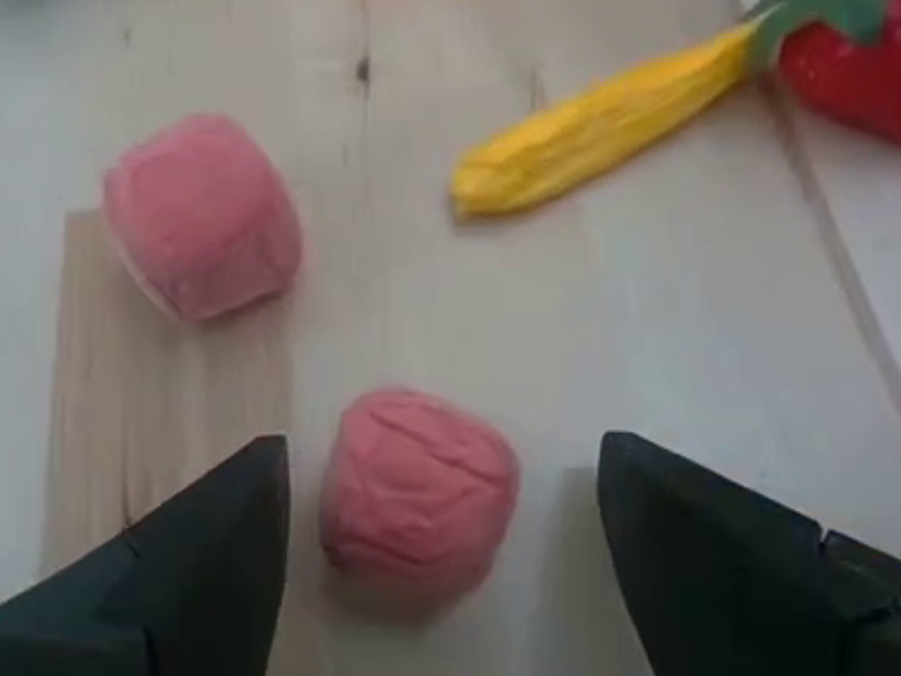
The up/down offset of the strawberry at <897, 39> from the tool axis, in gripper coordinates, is 6 cm up.
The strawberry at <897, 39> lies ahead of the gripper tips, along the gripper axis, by 3 cm.
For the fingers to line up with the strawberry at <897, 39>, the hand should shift 7 cm right.
